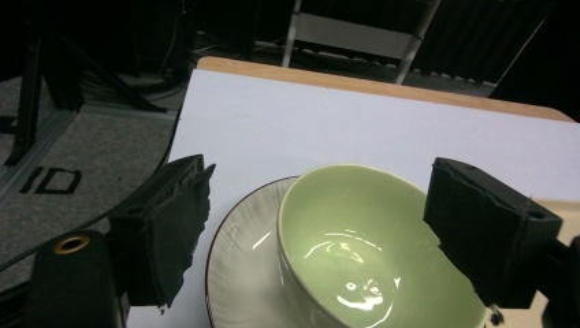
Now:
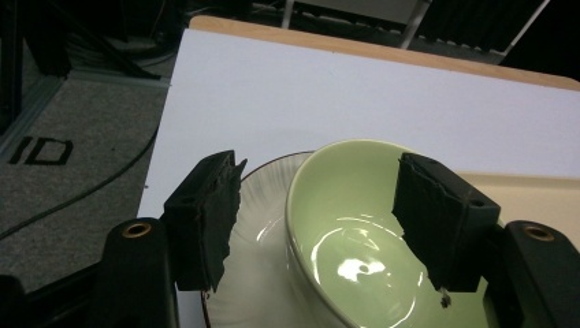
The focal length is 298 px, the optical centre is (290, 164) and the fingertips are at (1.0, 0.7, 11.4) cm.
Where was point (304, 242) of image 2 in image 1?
[294, 253]
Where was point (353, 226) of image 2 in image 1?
[340, 240]
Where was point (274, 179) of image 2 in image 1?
[270, 199]
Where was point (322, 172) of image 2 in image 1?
[312, 191]
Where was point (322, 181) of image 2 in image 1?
[310, 198]
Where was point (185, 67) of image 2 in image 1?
[193, 103]
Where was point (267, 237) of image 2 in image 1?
[263, 249]
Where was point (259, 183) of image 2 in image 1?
[257, 203]
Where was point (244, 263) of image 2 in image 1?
[241, 272]
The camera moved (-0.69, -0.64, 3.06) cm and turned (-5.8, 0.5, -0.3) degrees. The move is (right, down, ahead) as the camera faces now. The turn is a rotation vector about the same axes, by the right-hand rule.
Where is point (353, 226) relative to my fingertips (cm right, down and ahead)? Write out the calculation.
In image 1: (340, 240)
Lens distortion: small
Corrected for the turn = (340, 240) rotated by (5.8, -0.5, 0.3) degrees = (336, 209)
Parallax in x = 336 − 353 = -17 px
Pixels from centre = 336 − 290 = 46 px
Depth = (focal length × move right − pixels from centre × move ahead) / parallax = (298 × (-0.69) − 46 × 3.06) / (-17) = (-205.62 − 140.76) / (-17) = -346.38 / (-17) = 20.4 cm
Right of the camera = (x − centre x) × depth / focal length = (353 − 290) × 20.4 / 298 = 4.3 cm
Down from the camera = (y − centre y) × depth / focal length = (226 − 164) × 20.4 / 298 = 4.2 cm
Offset = (right, down, depth) − fingertips = (4.3, 4.2, 20.4) − (1.0, 0.7, 11.4) = (3.3, 3.5, 9.0) cm
Would the fingertips close on that exact spot? no
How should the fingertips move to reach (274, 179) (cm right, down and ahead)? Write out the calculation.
In image 1: (270, 199)
Lens distortion: small
Corrected for the turn = (270, 199) rotated by (5.8, -0.5, 0.3) degrees = (267, 169)
Parallax in y = 169 − 179 = -10 px
Pixels from centre = 169 − 164 = 5 px
Depth = (focal length × move down − pixels from centre × move ahead) / parallax = (298 × (-0.64) − 5 × 3.06) / (-10) = (-190.72 − 15.3) / (-10) = -206.02 / (-10) = 20.6 cm
Right of the camera = (x − centre x) × depth / focal length = (274 − 290) × 20.6 / 298 = -1.1 cm
Down from the camera = (y − centre y) × depth / focal length = (179 − 164) × 20.6 / 298 = 1.0 cm
Offset = (right, down, depth) − fingertips = (-1.1, 1.0, 20.6) − (1.0, 0.7, 11.4) = (-2.1, 0.3, 9.2) cm
Would the fingertips close on that exact spot? no
